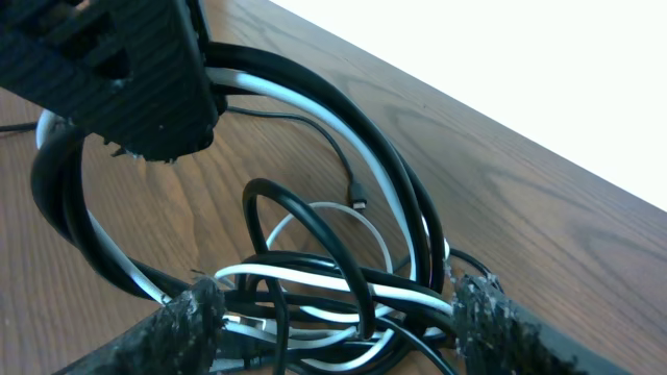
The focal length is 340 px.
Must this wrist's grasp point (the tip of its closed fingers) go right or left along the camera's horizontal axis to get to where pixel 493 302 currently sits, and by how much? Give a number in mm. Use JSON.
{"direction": "right", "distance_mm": 35}

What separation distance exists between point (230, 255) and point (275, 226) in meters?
0.035

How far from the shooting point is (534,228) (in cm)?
25.6

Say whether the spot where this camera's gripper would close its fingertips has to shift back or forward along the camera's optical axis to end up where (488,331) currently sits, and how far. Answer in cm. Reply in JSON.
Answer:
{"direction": "back", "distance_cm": 2.7}

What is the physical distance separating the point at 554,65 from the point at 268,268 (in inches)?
13.80

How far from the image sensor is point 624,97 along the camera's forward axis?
29.3cm

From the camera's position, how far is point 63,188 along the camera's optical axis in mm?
75

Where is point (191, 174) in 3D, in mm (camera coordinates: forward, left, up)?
(247, 102, 8)

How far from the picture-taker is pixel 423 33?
16.50 inches

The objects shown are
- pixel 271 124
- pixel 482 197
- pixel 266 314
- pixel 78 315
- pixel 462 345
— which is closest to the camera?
pixel 462 345

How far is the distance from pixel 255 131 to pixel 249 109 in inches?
1.41

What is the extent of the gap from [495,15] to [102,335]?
420 mm

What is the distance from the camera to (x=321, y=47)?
0.484 metres

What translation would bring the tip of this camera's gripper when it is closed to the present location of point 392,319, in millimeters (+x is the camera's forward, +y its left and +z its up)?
(34, -24, -16)

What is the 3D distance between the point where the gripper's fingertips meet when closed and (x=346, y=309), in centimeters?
3.8

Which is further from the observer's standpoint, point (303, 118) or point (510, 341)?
point (303, 118)

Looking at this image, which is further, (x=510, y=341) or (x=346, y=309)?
(x=346, y=309)

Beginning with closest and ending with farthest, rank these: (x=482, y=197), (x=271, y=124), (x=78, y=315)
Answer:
1. (x=78, y=315)
2. (x=482, y=197)
3. (x=271, y=124)

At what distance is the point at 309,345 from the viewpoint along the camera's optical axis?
14.4cm

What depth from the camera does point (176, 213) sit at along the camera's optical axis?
0.218 metres

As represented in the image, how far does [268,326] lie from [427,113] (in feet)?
1.016

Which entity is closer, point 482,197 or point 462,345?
point 462,345

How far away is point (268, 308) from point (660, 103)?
1.151 feet

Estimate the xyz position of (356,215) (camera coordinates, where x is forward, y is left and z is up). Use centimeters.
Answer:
(23.7, -1.9, -2.1)

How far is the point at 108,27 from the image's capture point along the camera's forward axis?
0.051m

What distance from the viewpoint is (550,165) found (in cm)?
33.0

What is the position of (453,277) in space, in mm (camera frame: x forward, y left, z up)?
(207, -76, -57)
